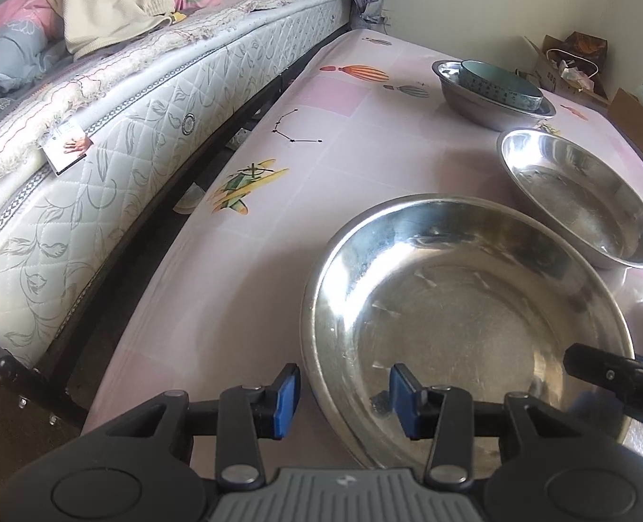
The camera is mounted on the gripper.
What depth does the camera see the spot at pixel (437,124) at, in cm?
37.0cm
how far apart the spot at pixel (129,475) and the spot at pixel (437,124)
Use cm.
41.2cm
Along the viewing direction, how far away is the spot at pixel (481,170), in cm?
31.4cm
Which one is closer to the lens, the spot at pixel (469,166) or the spot at pixel (500,382), in this image?
the spot at pixel (500,382)
Nearer to camera: the spot at pixel (592,377), or the spot at pixel (508,60)?
the spot at pixel (592,377)
i need the depth for the spot at pixel (129,475)
Use cm.
5.3cm
